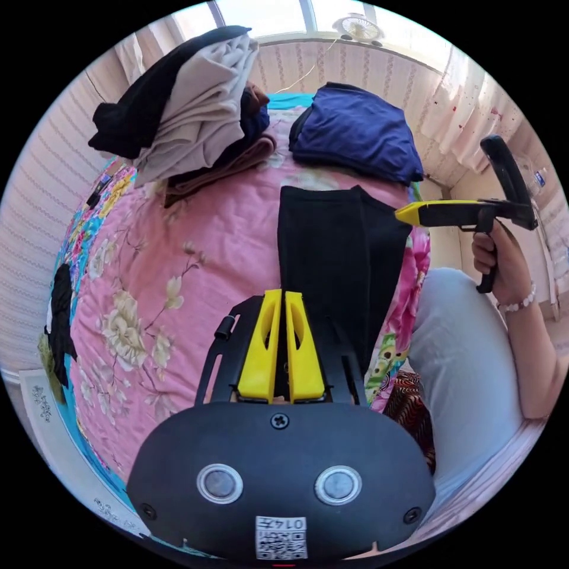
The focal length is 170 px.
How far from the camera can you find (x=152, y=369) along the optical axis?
0.717ft

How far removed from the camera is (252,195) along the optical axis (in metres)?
0.271

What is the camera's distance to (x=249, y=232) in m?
0.249

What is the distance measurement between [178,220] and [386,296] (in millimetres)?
404

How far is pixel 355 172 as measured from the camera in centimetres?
25.4

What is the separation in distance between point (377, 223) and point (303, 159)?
186 mm

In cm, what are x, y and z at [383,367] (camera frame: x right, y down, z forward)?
(14.1, 11.3, 20.8)

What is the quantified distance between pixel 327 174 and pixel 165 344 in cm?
41.0

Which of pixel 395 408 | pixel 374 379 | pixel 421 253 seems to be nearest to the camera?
pixel 374 379

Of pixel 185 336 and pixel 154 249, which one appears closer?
pixel 185 336

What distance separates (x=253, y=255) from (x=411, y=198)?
32.5 centimetres

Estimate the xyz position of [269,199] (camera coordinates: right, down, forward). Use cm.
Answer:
(-3.1, -15.9, 26.4)

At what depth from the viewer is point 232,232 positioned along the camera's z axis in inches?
9.89

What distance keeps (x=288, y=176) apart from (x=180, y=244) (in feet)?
0.779

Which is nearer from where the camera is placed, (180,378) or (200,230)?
(180,378)

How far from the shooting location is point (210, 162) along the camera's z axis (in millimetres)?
236

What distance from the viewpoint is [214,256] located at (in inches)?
9.55

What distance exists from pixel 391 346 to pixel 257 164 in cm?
42.0

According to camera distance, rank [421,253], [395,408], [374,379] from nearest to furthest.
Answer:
1. [374,379]
2. [421,253]
3. [395,408]

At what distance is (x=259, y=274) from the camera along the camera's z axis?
0.229 meters

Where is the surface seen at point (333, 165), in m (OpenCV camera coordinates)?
(0.089, -0.244, 0.262)

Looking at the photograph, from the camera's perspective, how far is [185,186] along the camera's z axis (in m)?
0.293
